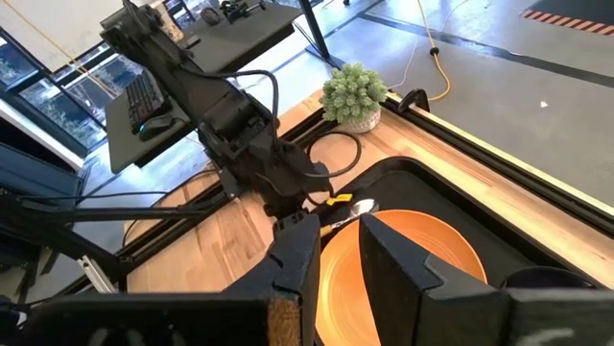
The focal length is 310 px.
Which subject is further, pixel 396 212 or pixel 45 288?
pixel 45 288

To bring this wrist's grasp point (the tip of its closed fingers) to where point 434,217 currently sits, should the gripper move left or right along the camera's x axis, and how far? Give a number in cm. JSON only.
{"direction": "right", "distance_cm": 18.1}

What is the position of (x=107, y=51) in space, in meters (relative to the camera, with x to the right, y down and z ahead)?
(-1.762, -1.046, 2.642)

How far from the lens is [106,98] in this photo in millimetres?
2912

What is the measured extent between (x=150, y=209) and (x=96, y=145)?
3341mm

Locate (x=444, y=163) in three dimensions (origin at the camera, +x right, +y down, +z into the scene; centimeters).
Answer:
(25.0, -1.8, 58.9)

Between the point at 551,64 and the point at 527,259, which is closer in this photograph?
the point at 527,259

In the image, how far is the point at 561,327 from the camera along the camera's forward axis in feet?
0.115

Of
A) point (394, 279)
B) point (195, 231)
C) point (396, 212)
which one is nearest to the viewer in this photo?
point (394, 279)

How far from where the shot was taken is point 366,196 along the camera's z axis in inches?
23.93

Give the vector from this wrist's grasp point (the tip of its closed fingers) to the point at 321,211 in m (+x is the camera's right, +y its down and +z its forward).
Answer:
(0.007, 0.057, 0.504)

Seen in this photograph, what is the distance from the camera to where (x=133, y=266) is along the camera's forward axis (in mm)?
712

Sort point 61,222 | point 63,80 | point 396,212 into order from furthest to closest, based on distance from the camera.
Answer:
1. point 63,80
2. point 61,222
3. point 396,212

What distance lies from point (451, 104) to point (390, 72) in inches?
24.90

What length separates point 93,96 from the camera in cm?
284.9

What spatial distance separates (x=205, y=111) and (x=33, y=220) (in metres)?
0.425

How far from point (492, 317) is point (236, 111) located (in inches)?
15.78

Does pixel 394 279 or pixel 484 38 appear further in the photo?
pixel 484 38

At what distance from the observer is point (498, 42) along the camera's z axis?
212.1 centimetres

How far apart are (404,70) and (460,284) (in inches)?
97.76

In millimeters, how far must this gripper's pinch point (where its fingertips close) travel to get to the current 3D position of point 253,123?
337

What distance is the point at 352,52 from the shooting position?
9.148 feet

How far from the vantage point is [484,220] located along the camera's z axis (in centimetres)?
48.1

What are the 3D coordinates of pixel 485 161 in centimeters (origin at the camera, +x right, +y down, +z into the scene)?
(30.9, -2.0, 55.2)

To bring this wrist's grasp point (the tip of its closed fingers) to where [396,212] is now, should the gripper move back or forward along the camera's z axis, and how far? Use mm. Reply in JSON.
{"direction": "forward", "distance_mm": 417}

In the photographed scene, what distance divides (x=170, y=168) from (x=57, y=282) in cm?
110.5

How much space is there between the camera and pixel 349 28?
3.128 meters
